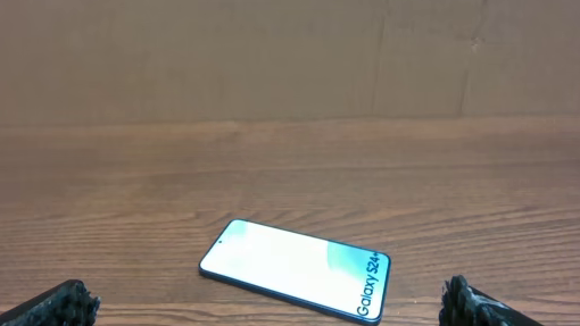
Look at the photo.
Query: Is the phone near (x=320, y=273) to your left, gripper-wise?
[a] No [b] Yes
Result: a
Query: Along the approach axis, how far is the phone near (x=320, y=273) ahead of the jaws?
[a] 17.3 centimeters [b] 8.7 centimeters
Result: a
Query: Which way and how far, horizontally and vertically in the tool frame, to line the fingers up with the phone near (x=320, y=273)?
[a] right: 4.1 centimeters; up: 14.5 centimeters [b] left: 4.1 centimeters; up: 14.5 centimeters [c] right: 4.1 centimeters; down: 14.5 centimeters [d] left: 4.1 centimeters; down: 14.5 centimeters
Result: c
